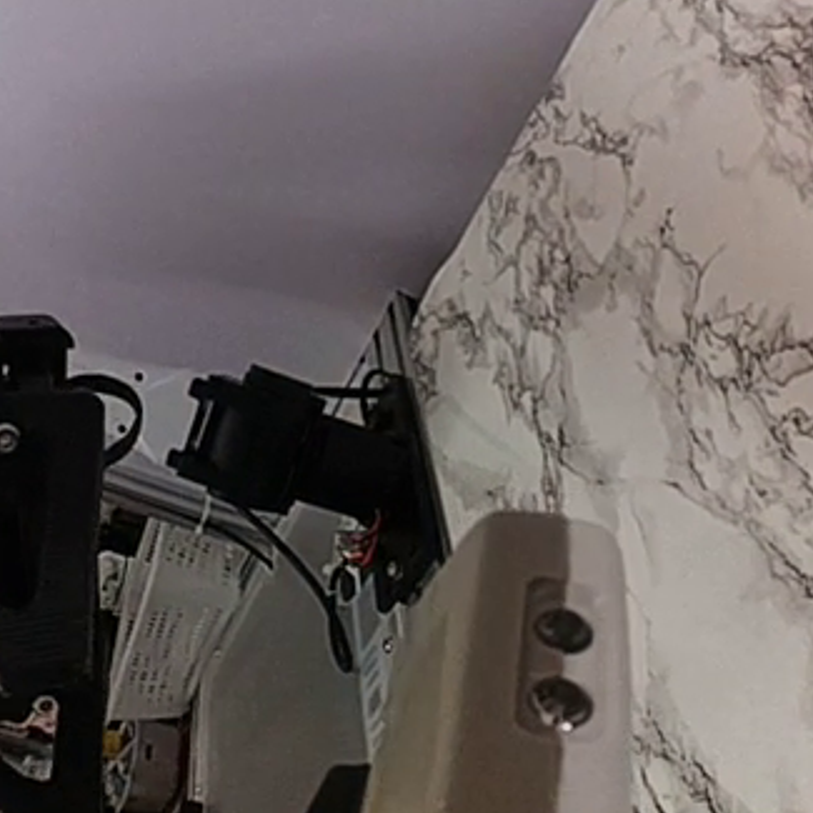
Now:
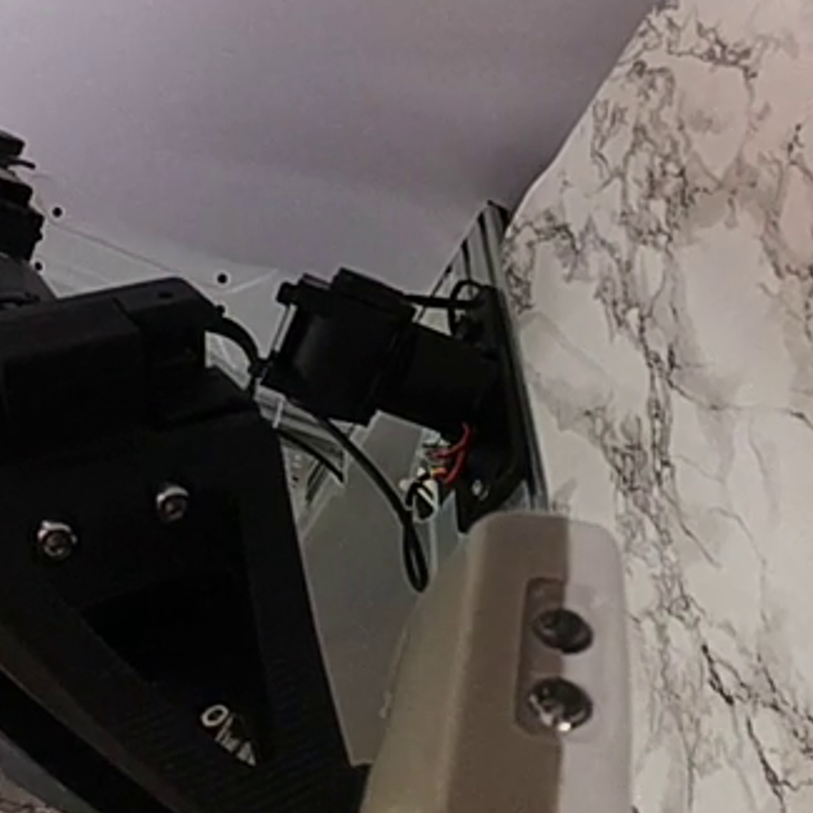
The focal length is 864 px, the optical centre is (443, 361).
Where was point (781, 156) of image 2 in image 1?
[654, 239]
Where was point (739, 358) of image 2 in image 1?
[620, 434]
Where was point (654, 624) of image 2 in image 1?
hidden
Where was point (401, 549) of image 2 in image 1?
[327, 636]
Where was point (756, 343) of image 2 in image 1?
[635, 419]
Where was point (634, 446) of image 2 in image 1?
hidden
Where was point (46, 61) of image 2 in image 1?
out of view
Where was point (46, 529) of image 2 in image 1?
moved
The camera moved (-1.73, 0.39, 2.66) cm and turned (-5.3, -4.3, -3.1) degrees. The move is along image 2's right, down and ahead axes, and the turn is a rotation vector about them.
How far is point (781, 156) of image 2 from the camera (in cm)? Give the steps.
Same point in image 1: (654, 239)
Lens distortion: too large to triangulate
Depth ≈ 36.5 cm
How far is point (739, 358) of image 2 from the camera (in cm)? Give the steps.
Same point in image 1: (620, 434)
Lens distortion: too large to triangulate
Depth ≈ 34.7 cm
